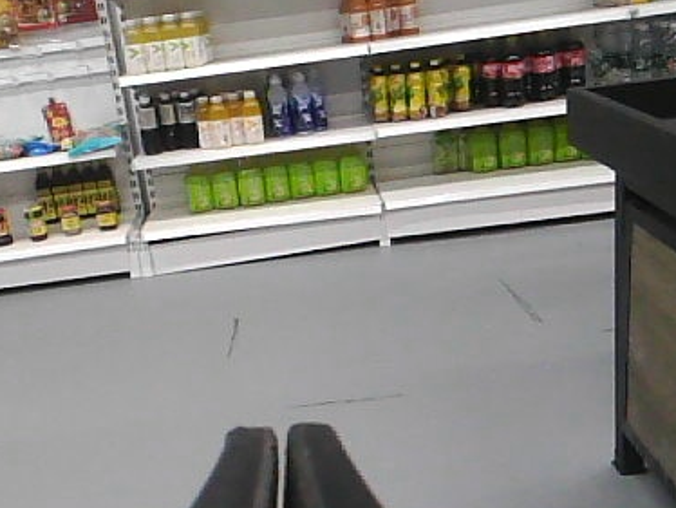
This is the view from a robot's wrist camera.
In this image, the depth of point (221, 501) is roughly 11 centimetres.
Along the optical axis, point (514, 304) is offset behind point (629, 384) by 96 centimetres.
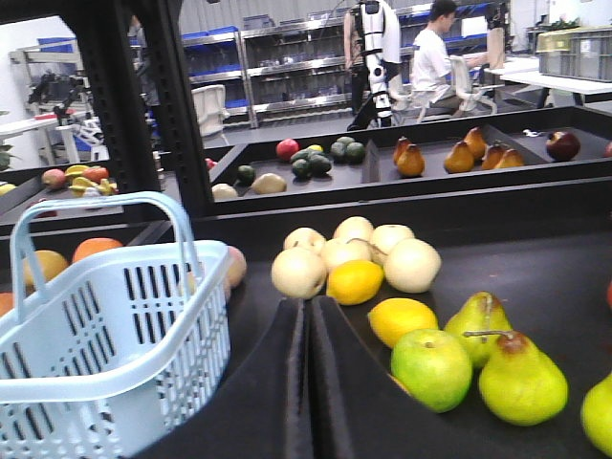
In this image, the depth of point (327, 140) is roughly 170 centimetres.
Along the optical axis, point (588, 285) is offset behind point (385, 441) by 61 centimetres.
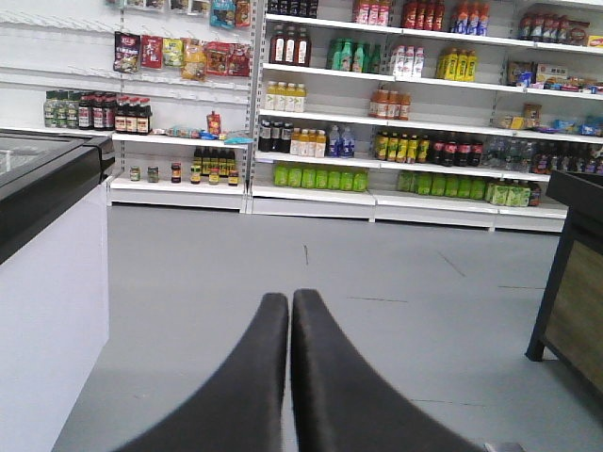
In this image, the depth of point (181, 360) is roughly 160 centimetres.
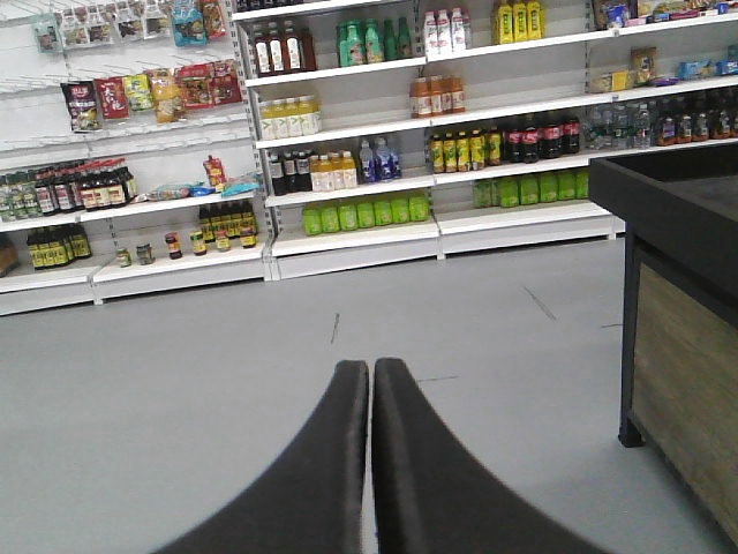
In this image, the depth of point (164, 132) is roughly 308 centimetres.
